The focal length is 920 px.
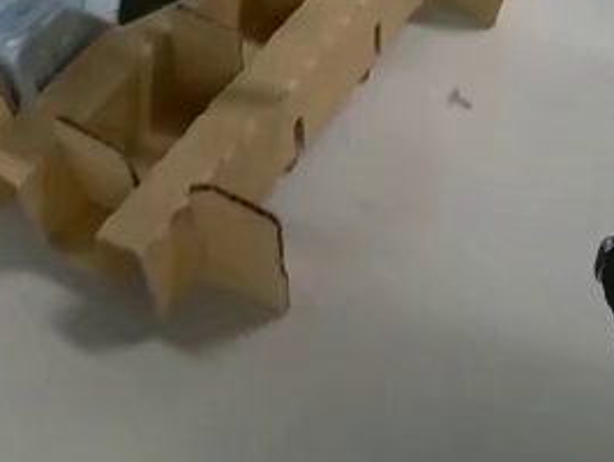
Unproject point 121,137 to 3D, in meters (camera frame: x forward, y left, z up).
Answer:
(0.255, 0.053, 0.026)

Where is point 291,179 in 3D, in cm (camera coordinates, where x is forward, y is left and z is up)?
(27.3, 0.5, 1.5)

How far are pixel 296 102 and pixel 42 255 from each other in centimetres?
8.4

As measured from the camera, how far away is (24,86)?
0.789 feet

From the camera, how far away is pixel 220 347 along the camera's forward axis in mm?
239

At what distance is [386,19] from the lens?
0.28 meters

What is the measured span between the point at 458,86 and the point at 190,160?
0.343 ft

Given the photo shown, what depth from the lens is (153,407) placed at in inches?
9.01

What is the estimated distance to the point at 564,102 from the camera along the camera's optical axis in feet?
0.95

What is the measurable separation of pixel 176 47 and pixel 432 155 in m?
0.08

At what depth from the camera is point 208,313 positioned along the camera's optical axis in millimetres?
245

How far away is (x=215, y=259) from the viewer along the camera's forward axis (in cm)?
23.8

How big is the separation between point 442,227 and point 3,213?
0.13m

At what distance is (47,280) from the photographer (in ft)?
0.82

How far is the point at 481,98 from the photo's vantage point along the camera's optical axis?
0.29 metres

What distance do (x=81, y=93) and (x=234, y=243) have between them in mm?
61

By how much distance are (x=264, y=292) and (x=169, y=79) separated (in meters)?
0.07

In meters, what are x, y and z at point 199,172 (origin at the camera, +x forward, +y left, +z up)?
(0.227, 0.027, 0.015)
